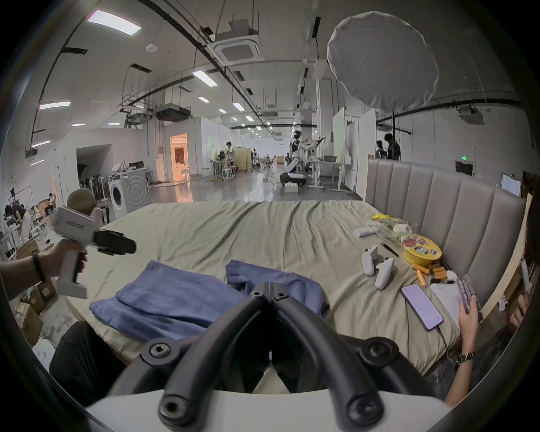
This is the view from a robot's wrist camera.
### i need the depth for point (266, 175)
5.96m

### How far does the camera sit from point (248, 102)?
6.24m

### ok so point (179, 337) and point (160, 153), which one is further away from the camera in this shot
point (160, 153)

